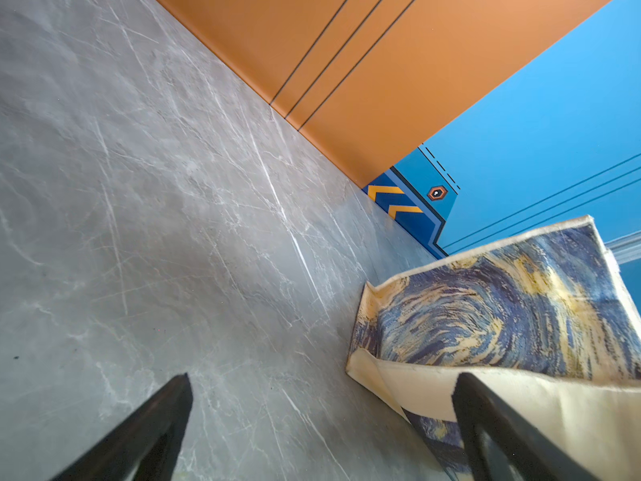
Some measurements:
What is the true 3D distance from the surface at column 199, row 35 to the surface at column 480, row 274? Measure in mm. 565 millimetres.
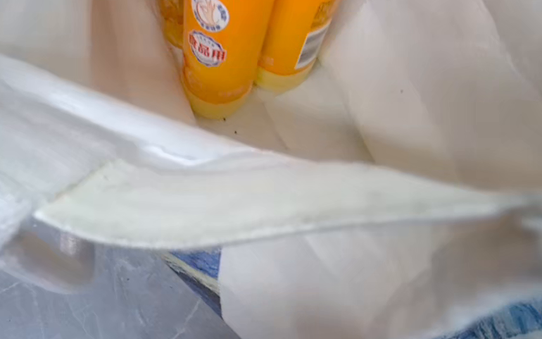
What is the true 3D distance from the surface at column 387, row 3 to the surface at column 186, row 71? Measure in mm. 130 millimetres.
